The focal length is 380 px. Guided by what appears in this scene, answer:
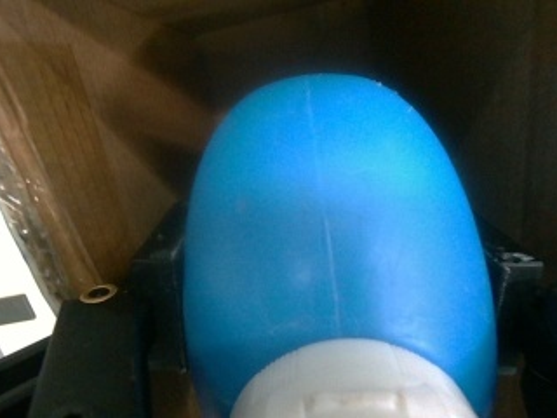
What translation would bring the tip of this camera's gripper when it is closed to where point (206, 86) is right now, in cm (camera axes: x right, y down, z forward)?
(-4.7, -7.0, 8.0)

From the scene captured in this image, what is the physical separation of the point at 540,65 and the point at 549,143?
0.02 metres

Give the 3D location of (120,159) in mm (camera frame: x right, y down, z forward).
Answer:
(-36, -11, 87)

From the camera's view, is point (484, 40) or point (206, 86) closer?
point (484, 40)

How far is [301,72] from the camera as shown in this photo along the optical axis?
0.20 metres

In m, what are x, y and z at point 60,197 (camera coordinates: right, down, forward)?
(-0.036, -0.002, 0.062)

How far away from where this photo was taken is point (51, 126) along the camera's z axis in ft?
0.21

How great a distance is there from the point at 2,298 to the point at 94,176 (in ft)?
0.86

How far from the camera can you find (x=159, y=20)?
130 mm

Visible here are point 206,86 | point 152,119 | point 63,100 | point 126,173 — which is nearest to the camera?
point 63,100

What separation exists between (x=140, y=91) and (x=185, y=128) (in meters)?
0.04

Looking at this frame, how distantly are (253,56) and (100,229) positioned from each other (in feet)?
0.50

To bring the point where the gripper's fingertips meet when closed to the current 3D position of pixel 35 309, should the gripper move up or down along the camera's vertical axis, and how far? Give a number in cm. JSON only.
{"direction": "down", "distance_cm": 6.5}

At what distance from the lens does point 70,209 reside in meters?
0.06

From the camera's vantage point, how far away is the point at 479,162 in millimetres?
105

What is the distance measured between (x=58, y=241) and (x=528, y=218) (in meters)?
0.09

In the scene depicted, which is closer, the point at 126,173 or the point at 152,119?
the point at 126,173

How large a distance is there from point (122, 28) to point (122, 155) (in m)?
0.04

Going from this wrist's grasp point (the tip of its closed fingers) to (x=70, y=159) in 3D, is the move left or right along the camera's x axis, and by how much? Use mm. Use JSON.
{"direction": "left", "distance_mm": 47}

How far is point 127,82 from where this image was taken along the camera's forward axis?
0.321 feet

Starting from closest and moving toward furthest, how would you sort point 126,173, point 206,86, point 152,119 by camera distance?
point 126,173, point 152,119, point 206,86

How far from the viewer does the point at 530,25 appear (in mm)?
77

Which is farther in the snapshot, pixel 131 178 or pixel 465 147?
pixel 465 147

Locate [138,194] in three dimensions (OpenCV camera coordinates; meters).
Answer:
(-0.031, -0.003, 0.082)

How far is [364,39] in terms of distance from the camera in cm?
19.3

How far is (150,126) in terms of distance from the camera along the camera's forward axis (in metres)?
0.11

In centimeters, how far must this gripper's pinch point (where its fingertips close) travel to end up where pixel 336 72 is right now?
11.9
